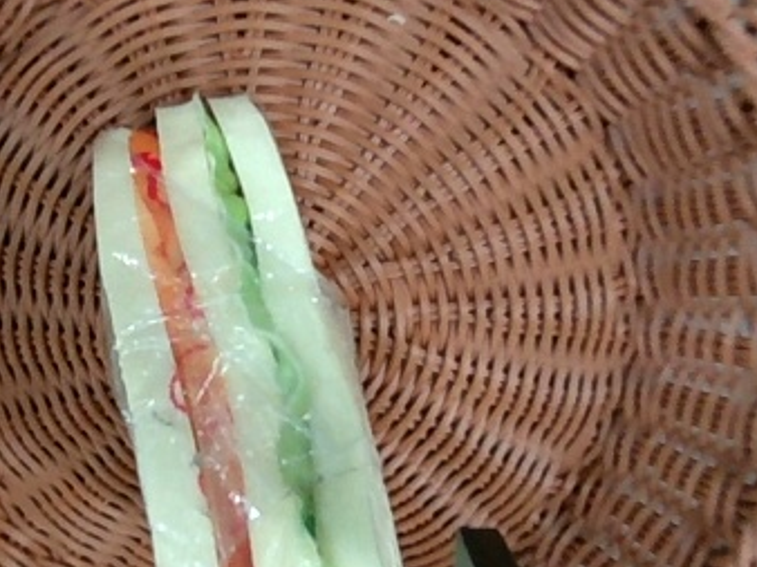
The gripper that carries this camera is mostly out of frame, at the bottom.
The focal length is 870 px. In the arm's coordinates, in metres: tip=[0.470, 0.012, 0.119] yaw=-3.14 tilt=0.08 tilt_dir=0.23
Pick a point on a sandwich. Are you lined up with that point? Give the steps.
Sandwich: at (240, 453)
Where the gripper would land: (212, 518)
Gap right in the picture ≈ 0.005 m
Gap up in the picture ≈ 0.010 m
Picture right, in the arm's axes = (cos(yaw), sin(yaw)) = (cos(-3.14), sin(-3.14)) = (-1.000, -0.002)
Picture up, in the arm's axes = (-sin(yaw), cos(yaw)) = (0.002, -1.000)
Move = gap right × picture right + gap up × picture up = 0.005 × (-1.000, -0.002) + 0.010 × (0.002, -1.000) = (-0.005, -0.010) m
Target = tip + move = (0.470, 0.012) + (-0.005, -0.010) = (0.465, 0.002) m
Distance to move = √((-0.005)² + (-0.010)²) = 0.011 m
Lined up (within 0.02 m)? 0.011 < 0.02, so yes
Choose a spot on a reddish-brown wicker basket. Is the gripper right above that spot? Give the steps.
Reddish-brown wicker basket: at (601, 229)
Where the gripper would land: (212, 518)
Gap right in the picture ≈ 0.100 m
Gap up in the picture ≈ 0.044 m
Picture right, in the arm's axes = (cos(yaw), sin(yaw)) = (cos(-3.14), sin(-3.14)) = (-1.000, -0.002)
Picture up, in the arm's axes = (-sin(yaw), cos(yaw)) = (0.002, -1.000)
Move = gap right × picture right + gap up × picture up = 0.100 × (-1.000, -0.002) + 0.044 × (0.002, -1.000) = (-0.100, -0.044) m
Target = tip + move = (0.470, 0.012) + (-0.100, -0.044) = (0.370, -0.032) m
Distance to move = √((-0.100)² + (-0.044)²) = 0.109 m
Lined up (within 0.02 m)? 0.109 ≥ 0.02, so no
